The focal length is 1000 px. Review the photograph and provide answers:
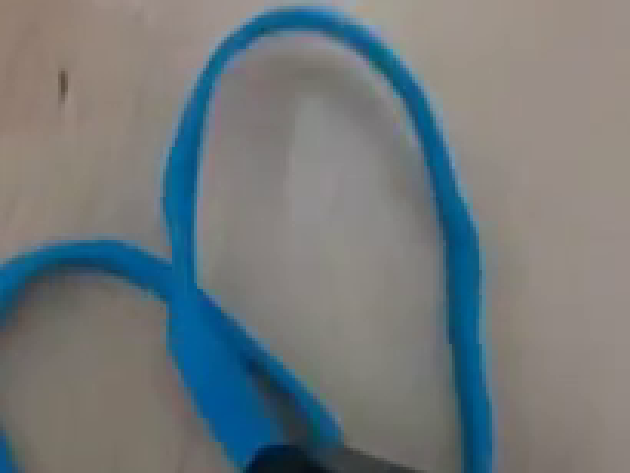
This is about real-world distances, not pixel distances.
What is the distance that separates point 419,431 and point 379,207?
0.027 m

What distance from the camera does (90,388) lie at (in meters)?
0.113

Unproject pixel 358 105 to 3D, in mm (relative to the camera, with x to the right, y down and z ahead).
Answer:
(5, -15, 123)

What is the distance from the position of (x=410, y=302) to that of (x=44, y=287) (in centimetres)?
4.3

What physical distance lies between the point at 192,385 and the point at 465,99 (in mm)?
48

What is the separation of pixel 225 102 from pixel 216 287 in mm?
22

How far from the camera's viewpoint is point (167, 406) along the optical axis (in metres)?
0.114

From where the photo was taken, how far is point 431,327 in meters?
0.121

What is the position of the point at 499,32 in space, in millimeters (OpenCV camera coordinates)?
(22, -25, 127)

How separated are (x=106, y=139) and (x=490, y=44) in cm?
4.8

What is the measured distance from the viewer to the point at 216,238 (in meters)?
0.118

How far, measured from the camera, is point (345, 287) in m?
0.120

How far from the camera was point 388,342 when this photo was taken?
0.392 ft

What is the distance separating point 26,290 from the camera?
11.4 centimetres

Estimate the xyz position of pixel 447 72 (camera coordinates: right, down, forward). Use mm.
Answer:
(15, -20, 125)

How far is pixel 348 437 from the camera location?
117mm

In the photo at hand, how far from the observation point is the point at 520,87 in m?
0.126
